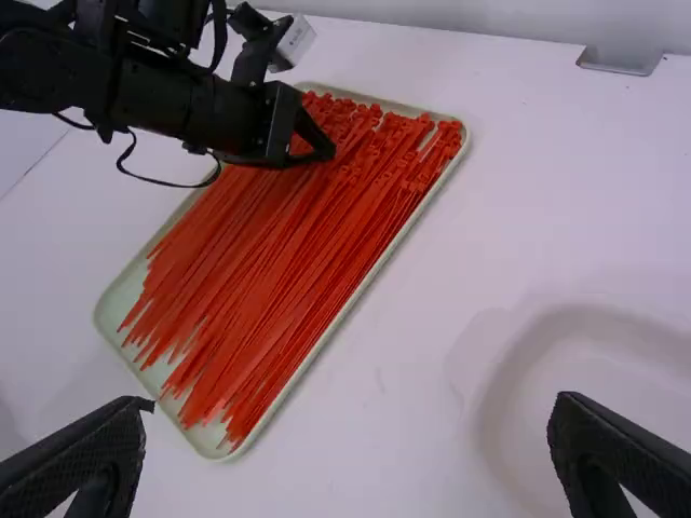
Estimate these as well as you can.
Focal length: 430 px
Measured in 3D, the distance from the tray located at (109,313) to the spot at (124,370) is 78 millimetres.
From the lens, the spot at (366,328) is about 346 millimetres away.
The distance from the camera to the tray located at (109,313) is 456 millimetres.
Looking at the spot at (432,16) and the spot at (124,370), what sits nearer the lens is the spot at (124,370).
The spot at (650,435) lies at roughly 71 millimetres from the camera.
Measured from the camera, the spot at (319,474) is 303 millimetres away.
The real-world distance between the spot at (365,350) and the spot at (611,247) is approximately 199 millimetres.
